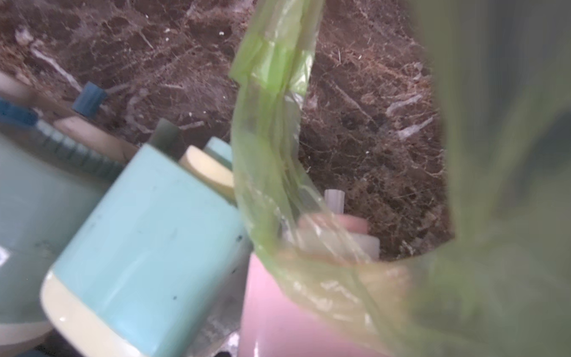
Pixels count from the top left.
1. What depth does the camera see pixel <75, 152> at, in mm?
120 millimetres
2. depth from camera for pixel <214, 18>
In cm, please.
21.6 centimetres
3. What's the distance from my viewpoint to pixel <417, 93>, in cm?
17.2 centimetres
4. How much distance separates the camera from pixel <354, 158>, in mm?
170 millimetres
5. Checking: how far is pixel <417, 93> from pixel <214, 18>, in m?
0.148 metres
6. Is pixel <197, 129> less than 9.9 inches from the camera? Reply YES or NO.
YES
